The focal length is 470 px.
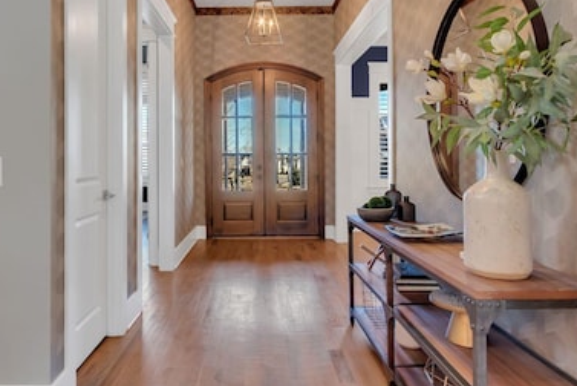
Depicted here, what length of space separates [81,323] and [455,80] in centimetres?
243

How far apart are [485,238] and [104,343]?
90.9 inches

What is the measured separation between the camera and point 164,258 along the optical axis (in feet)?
15.7

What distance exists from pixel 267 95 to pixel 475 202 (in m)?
4.95

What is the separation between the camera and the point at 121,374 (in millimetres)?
2498

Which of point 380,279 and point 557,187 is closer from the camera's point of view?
point 557,187

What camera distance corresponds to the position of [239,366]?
103 inches

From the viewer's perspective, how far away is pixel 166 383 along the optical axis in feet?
7.90

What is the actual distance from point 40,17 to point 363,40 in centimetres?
376

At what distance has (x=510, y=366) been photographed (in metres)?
1.79

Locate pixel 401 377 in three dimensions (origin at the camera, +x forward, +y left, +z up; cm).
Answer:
(233, -52, -86)

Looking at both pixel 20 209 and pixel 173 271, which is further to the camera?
pixel 173 271

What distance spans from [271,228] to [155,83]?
2.70m

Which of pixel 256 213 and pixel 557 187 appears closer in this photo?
pixel 557 187

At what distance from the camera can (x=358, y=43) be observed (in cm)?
519

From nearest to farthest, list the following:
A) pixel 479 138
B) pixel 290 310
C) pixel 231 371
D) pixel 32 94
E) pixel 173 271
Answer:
pixel 479 138 → pixel 32 94 → pixel 231 371 → pixel 290 310 → pixel 173 271

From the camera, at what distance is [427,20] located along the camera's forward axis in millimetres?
2913

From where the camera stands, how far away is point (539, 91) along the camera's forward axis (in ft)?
4.96

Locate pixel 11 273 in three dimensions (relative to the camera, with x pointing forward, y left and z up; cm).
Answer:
(197, 119, -34)

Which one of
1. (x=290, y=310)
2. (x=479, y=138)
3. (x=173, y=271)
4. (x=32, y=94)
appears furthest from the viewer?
(x=173, y=271)

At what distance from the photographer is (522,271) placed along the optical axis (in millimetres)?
1622

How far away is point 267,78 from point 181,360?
444cm

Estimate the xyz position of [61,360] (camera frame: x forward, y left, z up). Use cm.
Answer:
(213, 103, -76)
